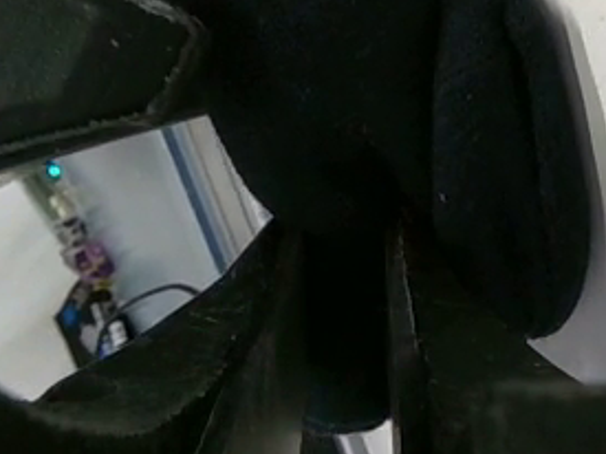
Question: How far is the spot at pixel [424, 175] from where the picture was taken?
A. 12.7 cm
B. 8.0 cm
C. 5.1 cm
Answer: A

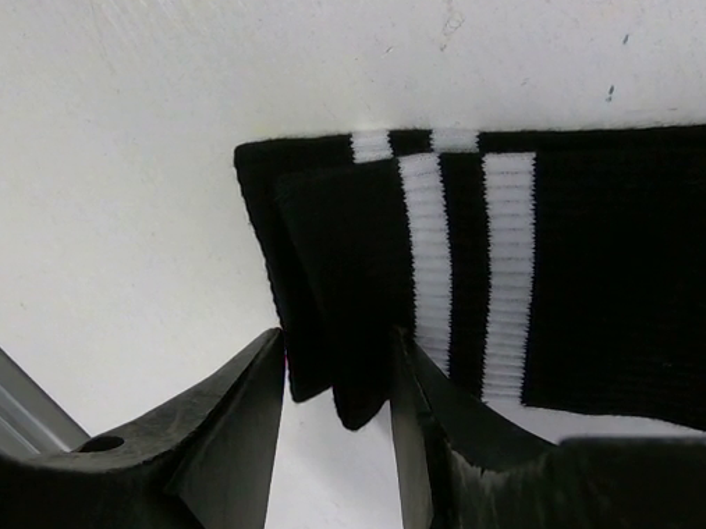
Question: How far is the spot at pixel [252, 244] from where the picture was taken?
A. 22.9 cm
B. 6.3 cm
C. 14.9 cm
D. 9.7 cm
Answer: C

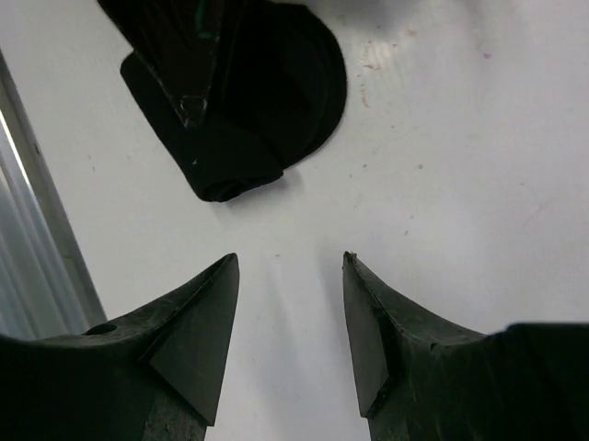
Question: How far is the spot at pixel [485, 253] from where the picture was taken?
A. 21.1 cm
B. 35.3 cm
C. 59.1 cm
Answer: A

